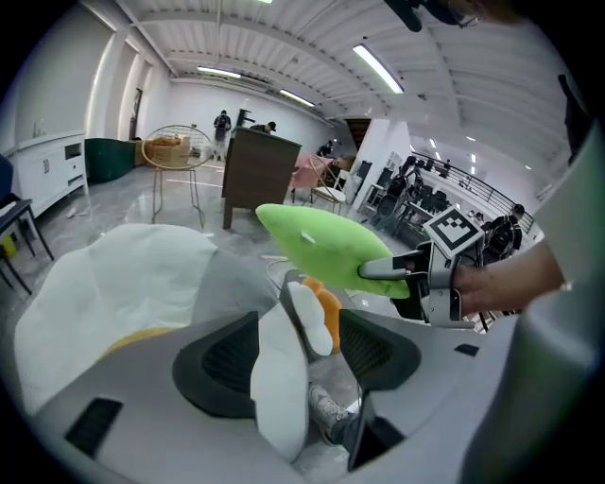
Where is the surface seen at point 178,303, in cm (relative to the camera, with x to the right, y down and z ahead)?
(-38.6, 19.8, 36.4)

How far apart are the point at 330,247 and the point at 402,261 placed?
4.18 inches

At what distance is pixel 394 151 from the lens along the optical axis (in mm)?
3667

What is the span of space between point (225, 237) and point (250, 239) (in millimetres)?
195

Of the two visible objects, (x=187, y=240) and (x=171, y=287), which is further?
(x=187, y=240)

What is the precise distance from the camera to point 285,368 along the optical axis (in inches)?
11.78

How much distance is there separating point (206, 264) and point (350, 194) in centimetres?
379.7

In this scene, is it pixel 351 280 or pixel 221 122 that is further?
pixel 221 122

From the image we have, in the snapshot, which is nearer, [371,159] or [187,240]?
[187,240]

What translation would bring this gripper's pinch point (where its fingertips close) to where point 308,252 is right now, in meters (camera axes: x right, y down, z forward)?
(0.010, -0.039, 0.109)

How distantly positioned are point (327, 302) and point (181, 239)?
0.559 meters

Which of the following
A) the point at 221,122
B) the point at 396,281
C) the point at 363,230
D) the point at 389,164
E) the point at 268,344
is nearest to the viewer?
the point at 396,281

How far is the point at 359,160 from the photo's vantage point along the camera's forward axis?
11.936 ft

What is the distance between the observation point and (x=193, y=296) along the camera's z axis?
39.6cm

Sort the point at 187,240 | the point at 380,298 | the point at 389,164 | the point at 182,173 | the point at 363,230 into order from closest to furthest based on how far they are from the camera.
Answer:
the point at 363,230 < the point at 187,240 < the point at 380,298 < the point at 182,173 < the point at 389,164

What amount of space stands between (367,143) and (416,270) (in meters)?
4.716

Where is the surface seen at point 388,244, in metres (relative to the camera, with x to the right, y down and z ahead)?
(1.471, 0.018, 2.086)

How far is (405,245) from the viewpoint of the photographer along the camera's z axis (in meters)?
2.446

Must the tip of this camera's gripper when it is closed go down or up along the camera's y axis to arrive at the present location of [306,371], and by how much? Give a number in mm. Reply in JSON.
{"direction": "down", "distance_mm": 304}

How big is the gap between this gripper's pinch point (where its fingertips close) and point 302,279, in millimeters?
562

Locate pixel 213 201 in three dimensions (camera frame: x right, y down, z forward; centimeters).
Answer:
(-93.7, -46.4, 143.1)

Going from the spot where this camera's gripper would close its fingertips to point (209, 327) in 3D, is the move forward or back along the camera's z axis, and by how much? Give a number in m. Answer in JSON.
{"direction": "back", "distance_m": 0.049}

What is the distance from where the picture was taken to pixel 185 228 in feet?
1.537

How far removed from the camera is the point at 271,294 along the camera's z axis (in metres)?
0.445

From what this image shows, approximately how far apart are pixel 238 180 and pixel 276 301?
2.772 feet

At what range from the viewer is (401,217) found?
2594 mm

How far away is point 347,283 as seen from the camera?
240 mm
